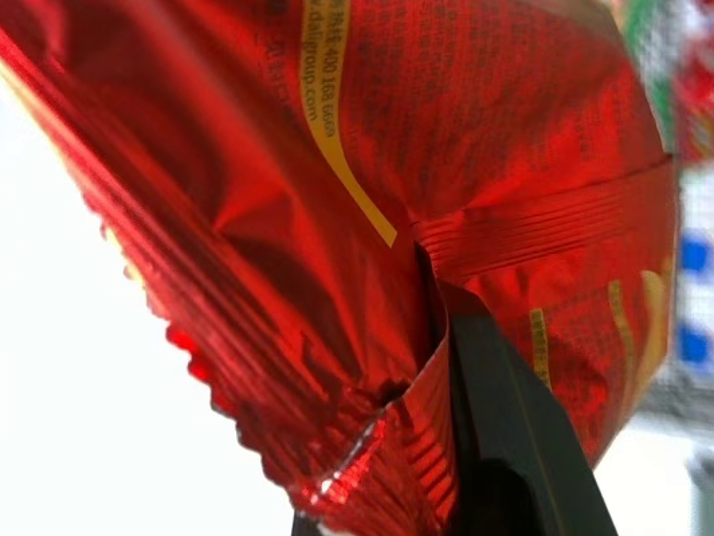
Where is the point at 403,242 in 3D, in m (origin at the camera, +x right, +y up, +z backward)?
(0.007, 0.004, -0.082)

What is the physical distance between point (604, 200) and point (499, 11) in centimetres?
4.9

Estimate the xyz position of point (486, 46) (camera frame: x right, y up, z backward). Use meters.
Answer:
(0.023, 0.039, -0.090)

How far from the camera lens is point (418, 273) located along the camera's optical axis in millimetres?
81

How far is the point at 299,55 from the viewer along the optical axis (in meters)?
0.070

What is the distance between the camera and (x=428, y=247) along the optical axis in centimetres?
10.2

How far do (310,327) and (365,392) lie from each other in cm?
1.0

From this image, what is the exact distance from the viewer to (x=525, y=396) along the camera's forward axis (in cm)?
6.9

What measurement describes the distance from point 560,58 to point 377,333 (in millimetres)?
71

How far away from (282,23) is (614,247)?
0.089 m

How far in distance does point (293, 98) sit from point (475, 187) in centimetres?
4.6

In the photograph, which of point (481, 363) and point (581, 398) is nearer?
point (481, 363)

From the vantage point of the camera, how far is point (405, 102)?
0.084 meters

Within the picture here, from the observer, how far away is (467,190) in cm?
10.3

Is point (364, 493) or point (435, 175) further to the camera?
point (435, 175)

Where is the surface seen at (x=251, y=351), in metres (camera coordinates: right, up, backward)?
(-0.012, -0.009, -0.061)

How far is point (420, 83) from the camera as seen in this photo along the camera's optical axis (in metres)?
0.084

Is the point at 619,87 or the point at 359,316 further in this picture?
the point at 619,87

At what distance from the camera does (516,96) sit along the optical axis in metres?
0.100

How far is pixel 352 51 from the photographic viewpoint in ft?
0.242
